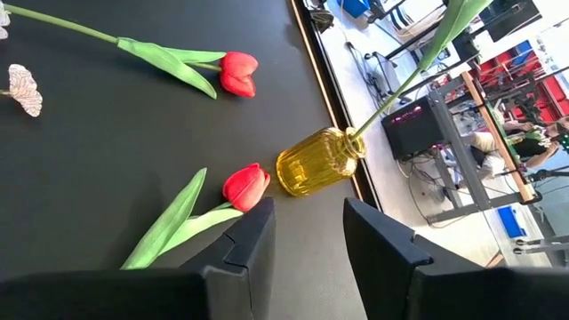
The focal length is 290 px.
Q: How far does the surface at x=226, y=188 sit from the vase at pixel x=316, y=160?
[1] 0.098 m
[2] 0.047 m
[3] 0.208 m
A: 1
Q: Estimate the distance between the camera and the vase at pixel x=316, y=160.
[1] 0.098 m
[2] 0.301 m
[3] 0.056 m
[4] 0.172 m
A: 2
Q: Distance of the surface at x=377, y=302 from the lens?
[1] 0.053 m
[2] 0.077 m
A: 2
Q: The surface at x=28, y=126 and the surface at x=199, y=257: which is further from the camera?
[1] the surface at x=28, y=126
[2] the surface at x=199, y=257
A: 1
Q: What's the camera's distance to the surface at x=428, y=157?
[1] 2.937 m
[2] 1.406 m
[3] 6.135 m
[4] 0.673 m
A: 1
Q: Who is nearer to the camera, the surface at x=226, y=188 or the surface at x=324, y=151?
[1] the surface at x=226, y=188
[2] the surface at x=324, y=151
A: 1
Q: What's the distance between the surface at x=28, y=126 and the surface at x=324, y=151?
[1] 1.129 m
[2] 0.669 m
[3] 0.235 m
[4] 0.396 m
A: 3
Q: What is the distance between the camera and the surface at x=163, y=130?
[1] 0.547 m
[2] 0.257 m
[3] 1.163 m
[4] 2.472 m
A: 2
